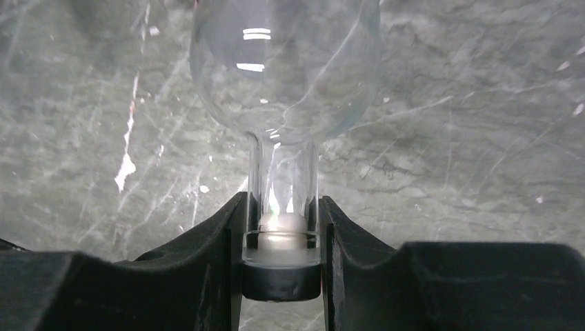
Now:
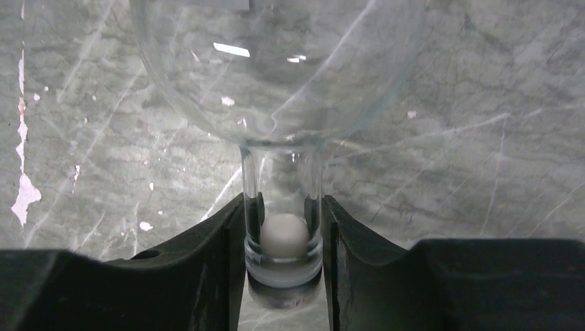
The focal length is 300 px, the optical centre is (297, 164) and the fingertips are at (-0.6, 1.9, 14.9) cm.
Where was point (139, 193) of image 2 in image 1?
[202, 164]
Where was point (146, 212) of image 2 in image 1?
[205, 178]
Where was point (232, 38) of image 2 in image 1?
[254, 59]
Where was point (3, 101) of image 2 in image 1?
[122, 104]
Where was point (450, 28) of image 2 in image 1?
[406, 43]
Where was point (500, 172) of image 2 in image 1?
[452, 137]
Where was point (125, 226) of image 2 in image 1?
[189, 189]
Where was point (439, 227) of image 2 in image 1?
[413, 181]
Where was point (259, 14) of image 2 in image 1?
[283, 42]
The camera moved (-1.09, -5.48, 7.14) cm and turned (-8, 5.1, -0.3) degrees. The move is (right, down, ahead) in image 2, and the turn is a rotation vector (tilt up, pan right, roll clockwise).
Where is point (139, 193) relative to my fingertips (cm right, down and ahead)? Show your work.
Match in image 1: (202, 164)
Lens distortion: small
With the camera's turn undone = (202, 164) rotated by (8, -5.1, 0.3) degrees = (171, 121)
Shift in y = 121 - 193 = -72 px
Pixels from centre = 121 - 164 = -43 px
Depth = (focal length × move down - pixels from centre × move ahead) / shift = (300 × (-5.48) - (-43) × 7.14) / (-72) = (-1644 - (-307.02)) / (-72) = -1336.98 / (-72) = 18.6 cm
Right of the camera = (x - centre x) × depth / focal length = (139 - 297) × 18.6 / 300 = -9.8 cm
Down from the camera = (y - centre y) × depth / focal length = (193 - 164) × 18.6 / 300 = 1.8 cm
Offset = (right, down, depth) - fingertips = (-9.8, 1.8, 18.6) - (-0.6, 1.9, 14.9) = (-9.2, -0.1, 3.7) cm
Between the fingers? no
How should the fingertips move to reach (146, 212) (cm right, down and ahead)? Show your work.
Match in image 1: (205, 178)
Lens distortion: small
With the camera's turn undone = (205, 178) rotated by (8, -5.1, 0.3) degrees = (175, 135)
Shift in y = 135 - 212 = -77 px
Pixels from centre = 135 - 164 = -29 px
Depth = (focal length × move down - pixels from centre × move ahead) / shift = (300 × (-5.48) - (-29) × 7.14) / (-77) = (-1644 - (-207.06)) / (-77) = -1436.94 / (-77) = 18.7 cm
Right of the camera = (x - centre x) × depth / focal length = (146 - 297) × 18.7 / 300 = -9.4 cm
Down from the camera = (y - centre y) × depth / focal length = (212 - 164) × 18.7 / 300 = 3.0 cm
Offset = (right, down, depth) - fingertips = (-9.4, 3.0, 18.7) - (-0.6, 1.9, 14.9) = (-8.8, 1.1, 3.8) cm
Between the fingers? no
